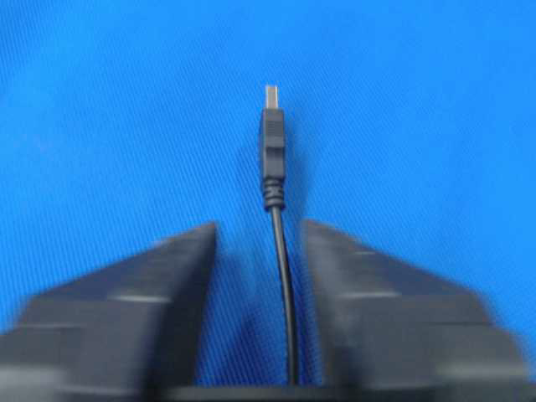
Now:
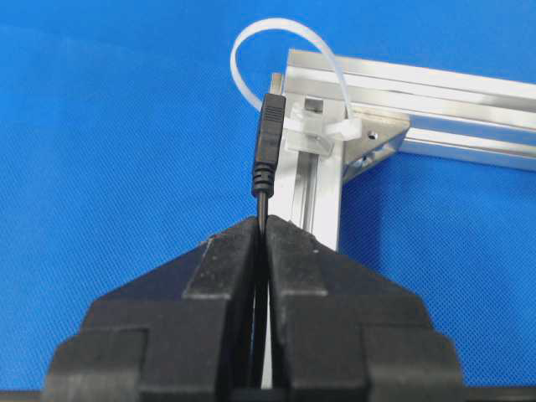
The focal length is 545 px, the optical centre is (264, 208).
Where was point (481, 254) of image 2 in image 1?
out of view
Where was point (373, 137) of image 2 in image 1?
out of view
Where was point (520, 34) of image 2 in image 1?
out of view
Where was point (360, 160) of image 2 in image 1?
out of view
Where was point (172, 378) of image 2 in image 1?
on the gripper
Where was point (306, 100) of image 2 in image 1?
out of view
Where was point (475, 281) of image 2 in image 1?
out of view
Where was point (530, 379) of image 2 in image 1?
out of view
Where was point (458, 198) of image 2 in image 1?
out of view
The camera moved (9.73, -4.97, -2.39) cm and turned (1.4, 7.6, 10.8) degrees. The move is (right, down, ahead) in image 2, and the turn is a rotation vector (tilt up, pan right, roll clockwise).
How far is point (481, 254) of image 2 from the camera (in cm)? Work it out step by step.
In image 1: out of view, so can't triangulate
Depth ≈ 22.5 cm
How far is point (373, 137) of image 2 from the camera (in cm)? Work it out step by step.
In image 1: out of view, so can't triangulate
Depth ≈ 22.9 cm
